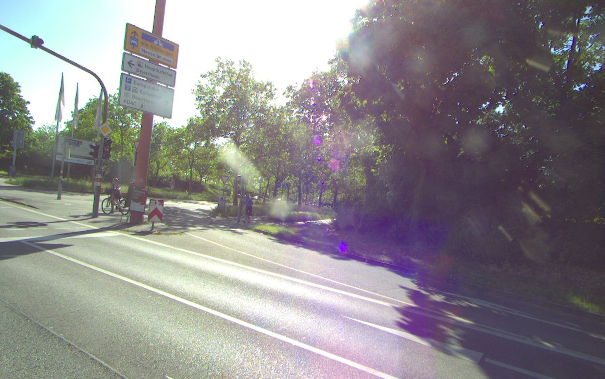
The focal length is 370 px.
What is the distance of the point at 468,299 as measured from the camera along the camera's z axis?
8287 mm

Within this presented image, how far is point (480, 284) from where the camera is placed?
969cm

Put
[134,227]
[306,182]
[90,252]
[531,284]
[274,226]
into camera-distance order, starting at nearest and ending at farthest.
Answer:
[90,252] < [531,284] < [134,227] < [274,226] < [306,182]

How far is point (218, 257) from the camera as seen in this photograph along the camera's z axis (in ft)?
31.4

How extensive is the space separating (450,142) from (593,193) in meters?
5.25

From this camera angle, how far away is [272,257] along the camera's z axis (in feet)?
35.5

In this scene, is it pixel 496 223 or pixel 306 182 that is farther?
pixel 306 182

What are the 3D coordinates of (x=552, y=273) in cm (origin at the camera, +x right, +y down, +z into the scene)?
(770, 248, 1093)

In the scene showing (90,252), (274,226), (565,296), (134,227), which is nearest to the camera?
(90,252)

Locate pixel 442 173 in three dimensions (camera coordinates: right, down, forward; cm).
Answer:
(643, -70, 1682)

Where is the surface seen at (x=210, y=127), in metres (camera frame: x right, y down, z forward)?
(-8.32, -5.38, 34.94)

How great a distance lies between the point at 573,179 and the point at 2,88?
7111 centimetres

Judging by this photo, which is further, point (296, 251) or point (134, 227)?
point (134, 227)

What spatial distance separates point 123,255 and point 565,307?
10.0m

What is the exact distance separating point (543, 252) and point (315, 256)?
289 inches

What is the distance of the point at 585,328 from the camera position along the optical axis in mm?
6787

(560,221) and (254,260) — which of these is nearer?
(254,260)

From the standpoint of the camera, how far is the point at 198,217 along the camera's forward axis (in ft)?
79.5

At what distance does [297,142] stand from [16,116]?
51767mm

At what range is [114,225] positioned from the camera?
13954mm

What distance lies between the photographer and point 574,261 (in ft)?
36.6

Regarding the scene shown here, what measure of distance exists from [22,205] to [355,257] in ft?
48.0

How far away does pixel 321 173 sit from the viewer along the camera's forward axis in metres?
31.9
